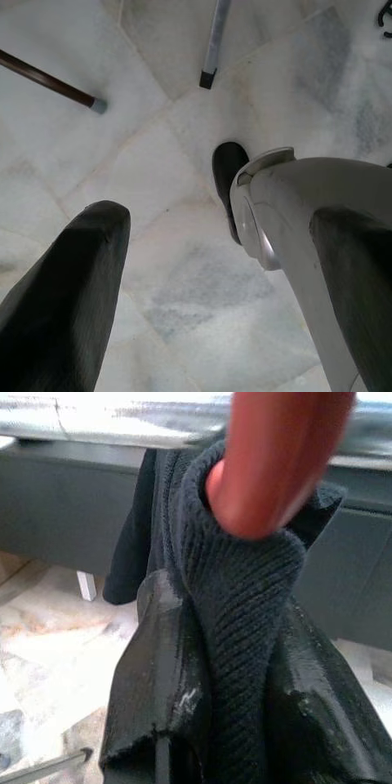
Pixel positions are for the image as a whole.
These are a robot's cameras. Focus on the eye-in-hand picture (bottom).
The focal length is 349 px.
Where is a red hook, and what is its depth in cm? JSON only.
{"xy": [273, 462], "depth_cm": 6.5}
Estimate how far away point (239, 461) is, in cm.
6.9
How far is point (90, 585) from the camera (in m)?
1.188
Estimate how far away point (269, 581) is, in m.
0.061
